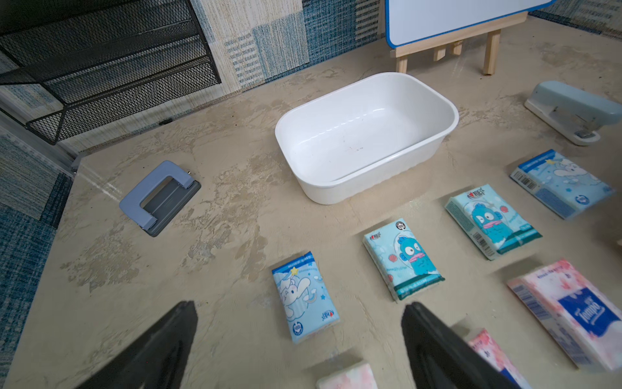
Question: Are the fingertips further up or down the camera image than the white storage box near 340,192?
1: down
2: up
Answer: 1

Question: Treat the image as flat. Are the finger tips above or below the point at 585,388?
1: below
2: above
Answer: 2

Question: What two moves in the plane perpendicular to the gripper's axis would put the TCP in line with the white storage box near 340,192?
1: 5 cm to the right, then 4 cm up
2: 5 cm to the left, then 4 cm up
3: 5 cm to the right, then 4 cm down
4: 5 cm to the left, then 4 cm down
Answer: 3

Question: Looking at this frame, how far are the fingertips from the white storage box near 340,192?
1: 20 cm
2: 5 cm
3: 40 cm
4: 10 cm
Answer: 1

